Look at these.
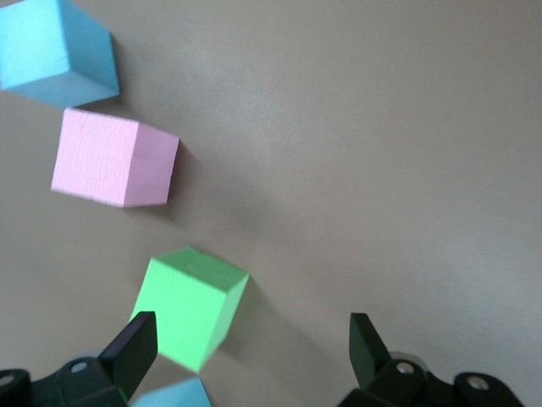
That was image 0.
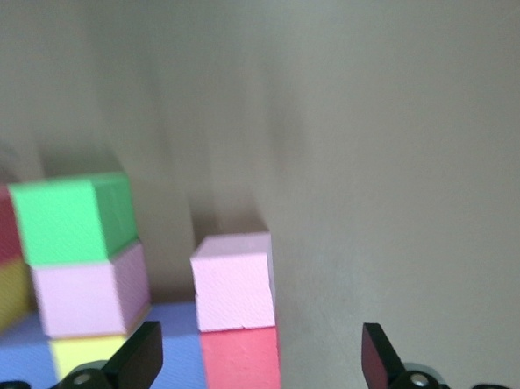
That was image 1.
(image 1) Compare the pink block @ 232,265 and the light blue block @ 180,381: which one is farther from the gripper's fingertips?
light blue block

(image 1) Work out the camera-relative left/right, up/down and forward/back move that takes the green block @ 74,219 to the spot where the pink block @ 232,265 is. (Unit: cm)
12 to the right, then 3 down, then 1 back

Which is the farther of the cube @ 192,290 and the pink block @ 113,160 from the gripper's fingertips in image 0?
pink block

